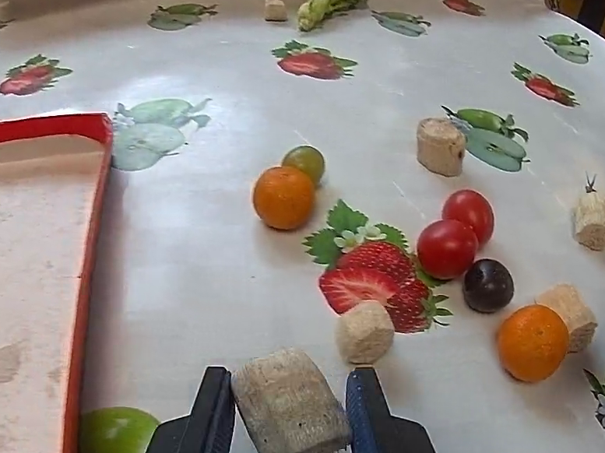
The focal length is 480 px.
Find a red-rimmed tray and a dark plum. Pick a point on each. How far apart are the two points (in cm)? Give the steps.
Red-rimmed tray: at (91, 246), depth ≈ 21.7 cm
Dark plum: at (488, 285), depth ≈ 22.5 cm
Difference across the image ≈ 19.5 cm
Depth difference = 22.5 - 21.7 = 0.8 cm
Distance = sqrt(difference across the image^2 + depth difference^2) = sqrt(19.5^2 + 0.8^2) = 19.5 cm
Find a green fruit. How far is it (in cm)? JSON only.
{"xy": [305, 162], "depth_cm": 27.8}
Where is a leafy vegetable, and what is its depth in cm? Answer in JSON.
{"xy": [332, 1], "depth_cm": 50.7}
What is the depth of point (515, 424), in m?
0.193
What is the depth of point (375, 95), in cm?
38.5
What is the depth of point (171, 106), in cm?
35.3
